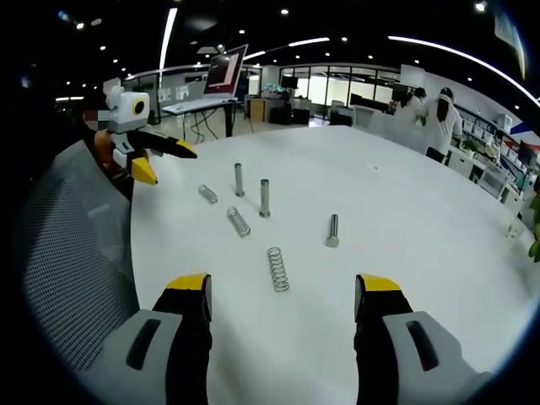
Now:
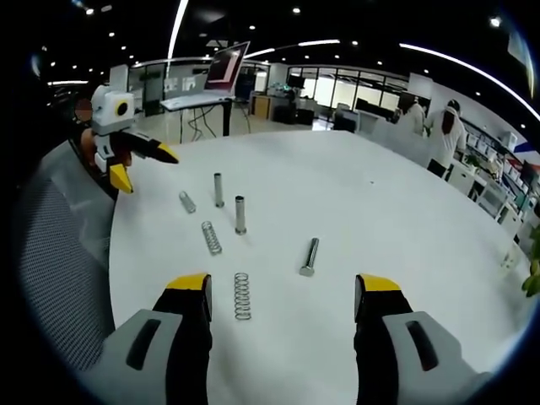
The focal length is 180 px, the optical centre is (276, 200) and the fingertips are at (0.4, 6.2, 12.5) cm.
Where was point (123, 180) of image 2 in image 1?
[147, 172]
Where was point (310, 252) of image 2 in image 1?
[332, 225]
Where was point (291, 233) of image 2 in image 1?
[311, 212]
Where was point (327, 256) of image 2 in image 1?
[347, 232]
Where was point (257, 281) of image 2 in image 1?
[289, 255]
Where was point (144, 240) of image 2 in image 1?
[167, 233]
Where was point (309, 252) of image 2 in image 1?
[331, 226]
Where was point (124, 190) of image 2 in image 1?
[148, 181]
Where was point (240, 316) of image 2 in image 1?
[278, 288]
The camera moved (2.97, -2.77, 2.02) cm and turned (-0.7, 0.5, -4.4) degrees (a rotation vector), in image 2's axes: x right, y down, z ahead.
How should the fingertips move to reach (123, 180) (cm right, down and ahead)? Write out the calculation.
Match in image 1: (147, 172)
Lens distortion: too large to triangulate
Estimated depth: about 16.4 cm
Right of the camera: about -19.4 cm
Down from the camera: about -2.4 cm
From the fingertips = (right, down, depth) - fingertips = (-19.4, -2.4, 16.4) - (0.4, 6.2, 12.5) = (-19.8, -8.6, 3.9) cm
Would closing now pinch that exact spot? no
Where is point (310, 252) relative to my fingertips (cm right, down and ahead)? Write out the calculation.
Match in image 1: (332, 225)
Lens distortion: small
Corrected for the turn = (332, 225) rotated by (0.7, -0.5, 4.4) degrees = (328, 227)
Shift in y = 227 - 252 = -25 px
Pixels from centre = 227 - 200 = 27 px
Depth = (focal length * move down - pixels from centre * move ahead) / shift = (180 * (-2.77) - 27 * 2.02) / (-25) = (-498.6 - 54.54) / (-25) = -553.14 / (-25) = 22.1 cm
Right of the camera: about 4.4 cm
Down from the camera: about 6.7 cm
From the fingertips = (right, down, depth) - fingertips = (4.4, 6.7, 22.1) - (0.4, 6.2, 12.5) = (4.0, 0.5, 9.6) cm
Would closing now pinch that exact spot? no
